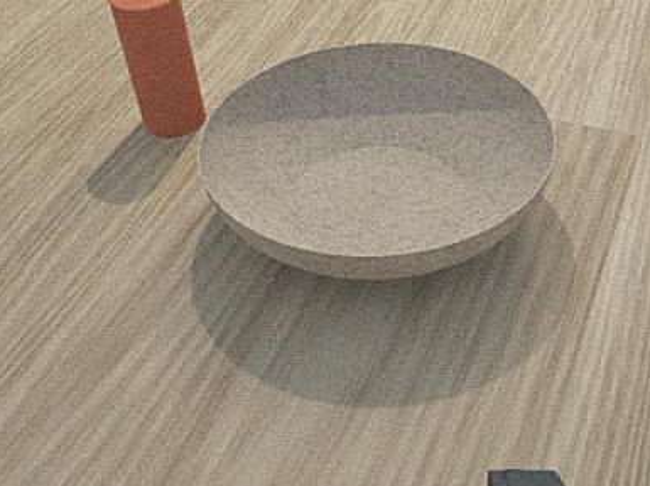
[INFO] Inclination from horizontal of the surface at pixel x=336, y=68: 69°
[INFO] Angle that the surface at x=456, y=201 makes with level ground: 0°
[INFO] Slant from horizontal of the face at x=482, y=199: 28°
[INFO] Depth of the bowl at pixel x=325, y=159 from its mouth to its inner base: 46 millimetres
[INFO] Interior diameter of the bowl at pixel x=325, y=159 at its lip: 186 millimetres
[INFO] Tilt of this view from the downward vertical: 48°
